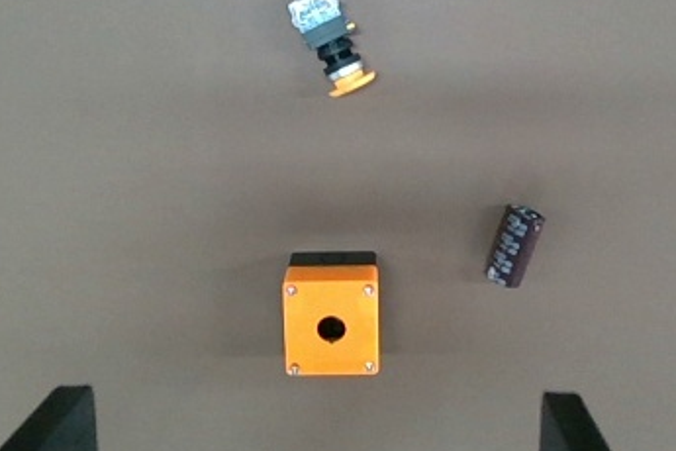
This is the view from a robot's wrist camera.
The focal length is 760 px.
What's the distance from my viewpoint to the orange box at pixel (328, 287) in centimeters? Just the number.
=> 57.3
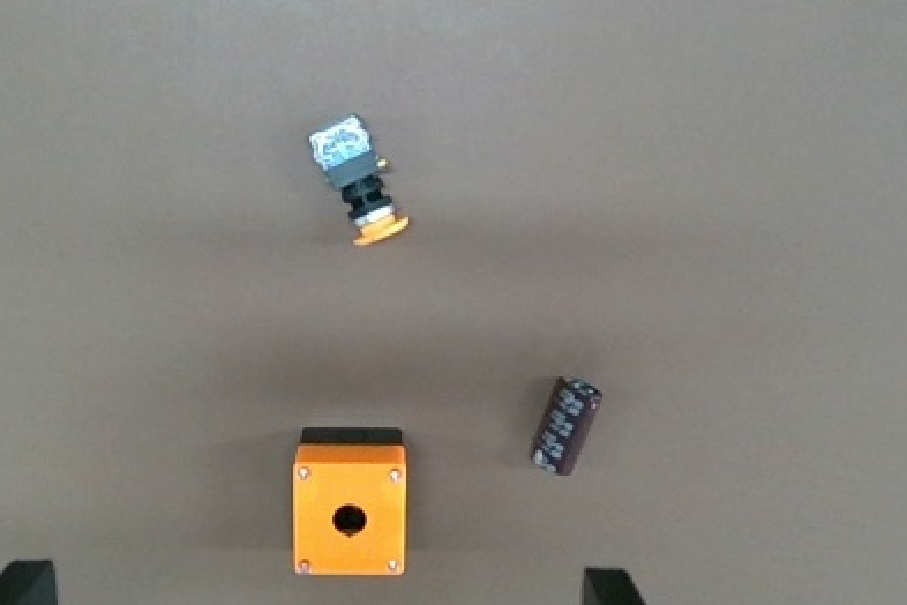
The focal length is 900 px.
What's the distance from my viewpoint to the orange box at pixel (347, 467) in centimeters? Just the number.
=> 57.0
